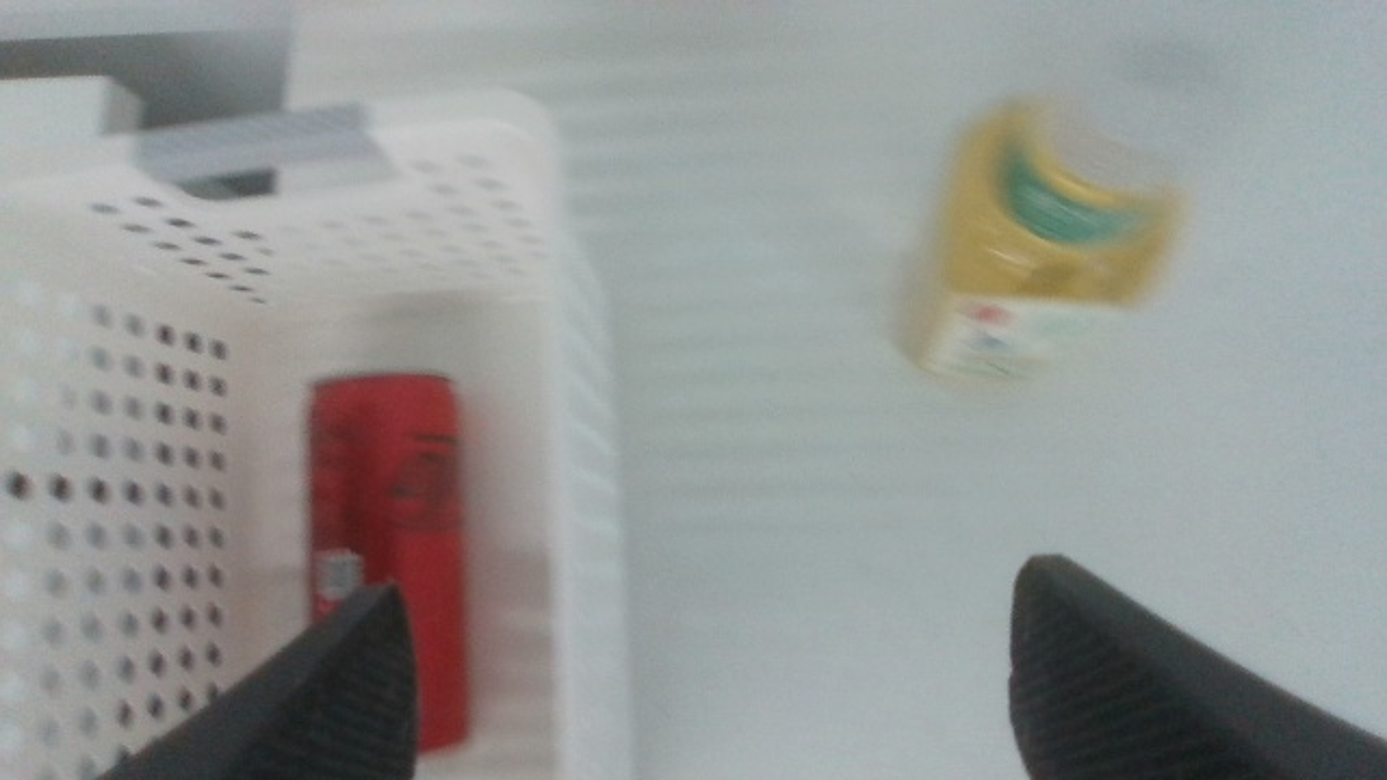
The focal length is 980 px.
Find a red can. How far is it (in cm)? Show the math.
Pixel: (382, 419)
Endpoints: (310, 565), (461, 561)
Size in pixels = √((461 − 310)² + (565 − 561)²) = 151 px
Physical size ≈ 5.2 cm
Depth = focal length × physical size ÷ size in pixels = 980 × 5.2 ÷ 151 = 33.7 cm
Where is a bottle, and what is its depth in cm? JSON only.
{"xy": [1063, 202], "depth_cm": 22.5}
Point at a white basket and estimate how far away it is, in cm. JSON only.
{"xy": [189, 304], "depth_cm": 37.3}
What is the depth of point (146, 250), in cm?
33.7
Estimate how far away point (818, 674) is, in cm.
37.7
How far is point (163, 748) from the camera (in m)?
0.079
